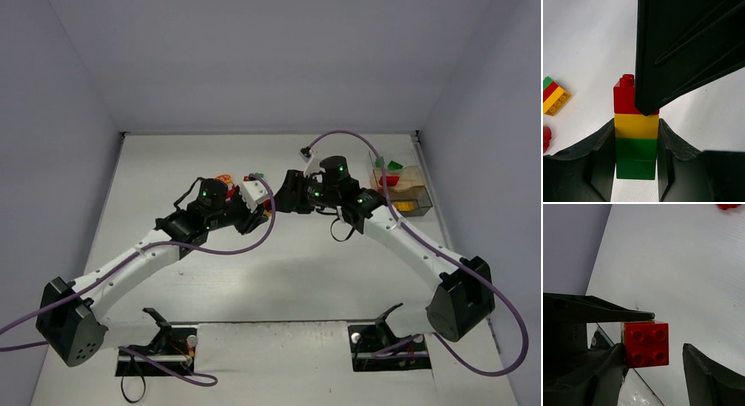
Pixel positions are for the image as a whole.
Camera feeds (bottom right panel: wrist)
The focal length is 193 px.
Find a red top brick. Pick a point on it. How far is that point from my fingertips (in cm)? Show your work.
Where the fingertips would meet: at (653, 347), depth ~ 14.9 cm
Red top brick: at (646, 344), depth ~ 13.6 cm
Forward = object depth - fingertip depth = 13.6 - 14.9 = -1.3 cm
Right of the fingertips ~ -0.5 cm
Down from the fingertips ~ -0.4 cm
Distance = sqrt(forward**2 + right**2 + down**2) = sqrt((-1.3)**2 + (-0.5)**2 + (-0.4)**2) = 1.4 cm
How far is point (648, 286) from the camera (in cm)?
47.2
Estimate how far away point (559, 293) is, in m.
0.691
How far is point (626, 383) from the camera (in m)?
0.519
